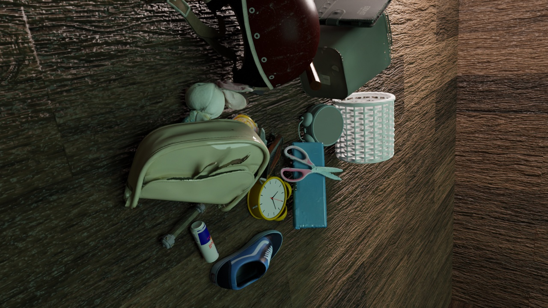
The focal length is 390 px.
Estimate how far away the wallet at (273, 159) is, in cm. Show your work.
Edges: (278, 134), (267, 178)
Actual size parallel to the image plane ≈ 11.0 cm
Size in the image = √((278 - 267)² + (178 - 134)²) = 45 px
Distance = focal length × actual size / size in the image = 390 × 11.0 / 45 = 95.3 cm
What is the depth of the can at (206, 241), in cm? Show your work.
Edges: (195, 221), (214, 261)
Actual size parallel to the image plane ≈ 9.4 cm
Size in the image = √((214 - 195)² + (261 - 221)²) = 44 px
Distance = focal length × actual size / size in the image = 390 × 9.4 / 44 = 83.3 cm
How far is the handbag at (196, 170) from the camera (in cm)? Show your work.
Edges: (132, 162), (266, 166)
Actual size parallel to the image plane ≈ 23.4 cm
Size in the image = √((266 - 132)² + (166 - 162)²) = 134 px
Distance = focal length × actual size / size in the image = 390 × 23.4 / 134 = 68.1 cm
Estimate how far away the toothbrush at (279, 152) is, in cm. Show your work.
Edges: (278, 134), (277, 174)
Actual size parallel to the image plane ≈ 10.6 cm
Size in the image = √((278 - 277)² + (174 - 134)²) = 40 px
Distance = focal length × actual size / size in the image = 390 × 10.6 / 40 = 103.3 cm
